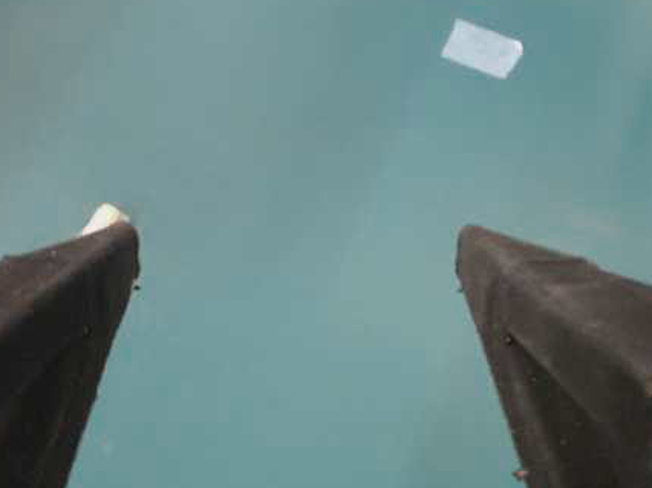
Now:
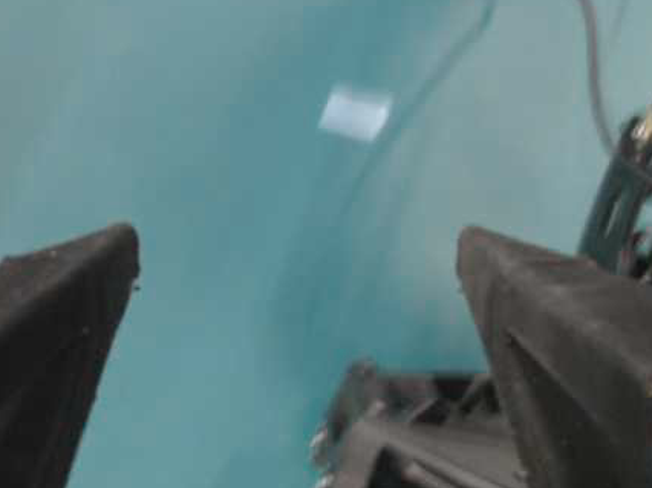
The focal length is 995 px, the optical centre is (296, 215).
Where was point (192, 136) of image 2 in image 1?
[287, 62]
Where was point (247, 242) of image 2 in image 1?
[348, 189]
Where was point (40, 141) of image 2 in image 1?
[108, 51]
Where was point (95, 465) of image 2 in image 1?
[152, 442]
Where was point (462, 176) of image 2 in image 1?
[603, 136]
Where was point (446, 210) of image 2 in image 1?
[584, 173]
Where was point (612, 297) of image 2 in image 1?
on the gripper
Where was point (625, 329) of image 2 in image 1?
on the gripper
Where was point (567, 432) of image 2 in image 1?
on the gripper
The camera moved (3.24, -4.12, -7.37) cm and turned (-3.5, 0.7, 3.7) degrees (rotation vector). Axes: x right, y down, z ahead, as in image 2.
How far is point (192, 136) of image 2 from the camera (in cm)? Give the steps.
Match in image 1: (287, 62)
Lens distortion: small
With the camera's turn undone = (287, 62) rotated by (3.5, -0.7, -3.7) degrees = (263, 0)
Disparity in y = 0 − 136 = -136 px
Pixels from centre = 0 − 215 = -215 px
Depth = (focal length × move down − pixels from centre × move ahead) / disparity = (995 × (-4.12) − (-215) × (-7.37)) / (-136) = (-4099.4 − 1584.55) / (-136) = -5683.95 / (-136) = 41.8 cm
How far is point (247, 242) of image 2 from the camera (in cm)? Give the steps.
Match in image 1: (348, 189)
Lens distortion: small
With the camera's turn undone = (348, 189) rotated by (3.5, -0.7, -3.7) degrees = (332, 125)
Disparity in y = 125 − 242 = -117 px
Pixels from centre = 125 − 215 = -90 px
Depth = (focal length × move down − pixels from centre × move ahead) / disparity = (995 × (-4.12) − (-90) × (-7.37)) / (-117) = (-4099.4 − 663.3) / (-117) = -4762.7 / (-117) = 40.7 cm
